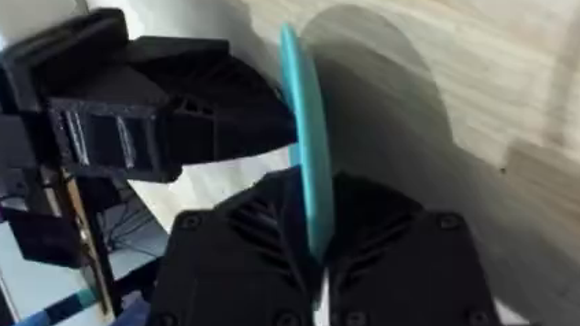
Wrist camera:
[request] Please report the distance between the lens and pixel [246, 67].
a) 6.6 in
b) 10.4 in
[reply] b) 10.4 in
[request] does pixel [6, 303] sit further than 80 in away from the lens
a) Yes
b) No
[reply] a) Yes
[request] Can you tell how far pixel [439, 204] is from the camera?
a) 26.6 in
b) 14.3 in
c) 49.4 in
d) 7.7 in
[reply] d) 7.7 in
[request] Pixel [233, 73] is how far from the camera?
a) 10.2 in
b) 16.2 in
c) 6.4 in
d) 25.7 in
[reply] a) 10.2 in
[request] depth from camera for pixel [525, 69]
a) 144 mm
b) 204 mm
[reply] a) 144 mm
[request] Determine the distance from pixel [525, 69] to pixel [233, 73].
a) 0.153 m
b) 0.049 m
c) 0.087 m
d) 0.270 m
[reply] a) 0.153 m
